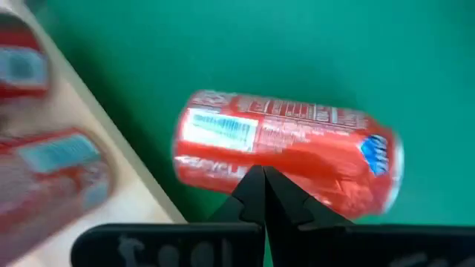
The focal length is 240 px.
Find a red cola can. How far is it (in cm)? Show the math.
Position in the image: (325, 144)
Endpoints: (177, 128), (401, 174)
Size in the image = sqrt((401 - 177)**2 + (174 - 128)**2) = 229 px
True size ~ 11.5 cm
Distance = focal length * true size / size in the image = 240 * 11.5 / 229 = 12.1 cm
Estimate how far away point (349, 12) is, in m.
0.152
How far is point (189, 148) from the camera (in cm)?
12.8
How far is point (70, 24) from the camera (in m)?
0.203
